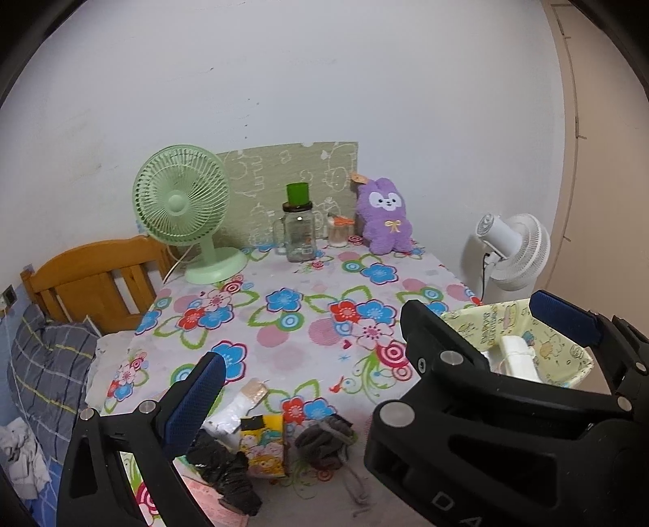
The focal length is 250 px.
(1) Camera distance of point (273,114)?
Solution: 20.8 in
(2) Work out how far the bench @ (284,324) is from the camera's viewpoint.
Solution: 16.4 in
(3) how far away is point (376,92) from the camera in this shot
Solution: 20.9 in
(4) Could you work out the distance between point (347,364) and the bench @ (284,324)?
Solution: 5.3 in
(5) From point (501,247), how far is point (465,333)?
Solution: 22.5 in
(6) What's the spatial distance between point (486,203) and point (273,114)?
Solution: 31.0 in
